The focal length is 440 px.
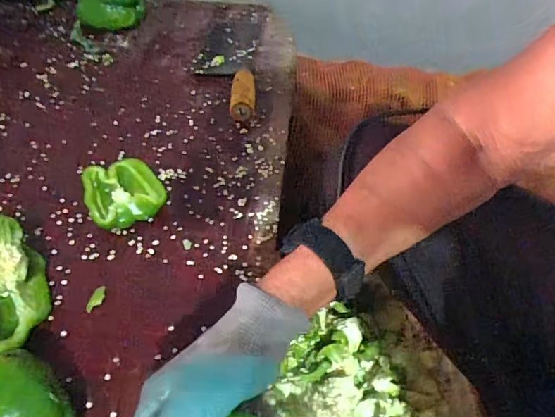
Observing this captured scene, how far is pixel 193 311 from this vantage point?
0.392m

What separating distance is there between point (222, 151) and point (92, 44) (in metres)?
0.287

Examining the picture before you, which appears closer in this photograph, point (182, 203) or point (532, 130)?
point (532, 130)

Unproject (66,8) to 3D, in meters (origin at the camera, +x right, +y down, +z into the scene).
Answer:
(-0.320, -0.303, 0.664)

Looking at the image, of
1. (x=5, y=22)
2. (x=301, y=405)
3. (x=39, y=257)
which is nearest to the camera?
(x=39, y=257)

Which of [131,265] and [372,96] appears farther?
[372,96]

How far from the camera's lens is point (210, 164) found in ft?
1.660

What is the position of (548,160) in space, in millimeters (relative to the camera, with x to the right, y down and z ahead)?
(185, -33, 299)

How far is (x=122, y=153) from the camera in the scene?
510 millimetres

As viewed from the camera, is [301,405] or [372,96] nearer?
[301,405]

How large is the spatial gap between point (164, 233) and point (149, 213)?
2.7cm

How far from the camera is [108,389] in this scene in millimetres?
345

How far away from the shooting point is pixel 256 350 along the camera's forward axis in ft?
0.849

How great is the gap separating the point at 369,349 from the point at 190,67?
44.0cm

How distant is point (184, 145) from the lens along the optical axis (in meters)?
0.527

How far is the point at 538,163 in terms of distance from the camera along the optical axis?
0.999 feet

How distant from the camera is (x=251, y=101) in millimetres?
560

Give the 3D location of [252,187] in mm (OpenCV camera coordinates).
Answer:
(-28, -24, 495)

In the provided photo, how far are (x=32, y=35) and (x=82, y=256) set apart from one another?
0.405 m

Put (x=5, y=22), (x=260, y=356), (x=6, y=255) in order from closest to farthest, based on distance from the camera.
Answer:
(x=260, y=356) → (x=6, y=255) → (x=5, y=22)

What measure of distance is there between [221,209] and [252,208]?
33 millimetres

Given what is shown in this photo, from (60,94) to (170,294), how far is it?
33.7 centimetres

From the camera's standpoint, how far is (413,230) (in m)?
0.318
